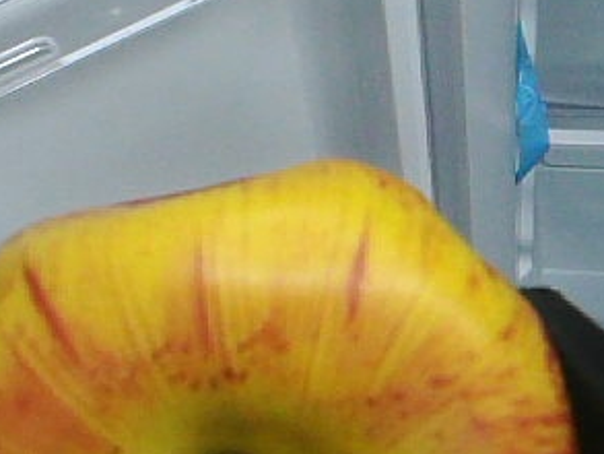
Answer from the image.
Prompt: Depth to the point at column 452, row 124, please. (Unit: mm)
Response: 668 millimeters.

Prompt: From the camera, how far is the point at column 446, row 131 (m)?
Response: 0.671 meters.

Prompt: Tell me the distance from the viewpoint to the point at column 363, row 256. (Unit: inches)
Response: 3.6 inches.

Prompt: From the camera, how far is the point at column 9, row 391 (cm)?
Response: 8.7 centimeters.

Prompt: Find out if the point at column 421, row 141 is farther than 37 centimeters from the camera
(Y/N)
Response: Y.

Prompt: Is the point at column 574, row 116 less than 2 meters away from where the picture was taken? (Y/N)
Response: Y.

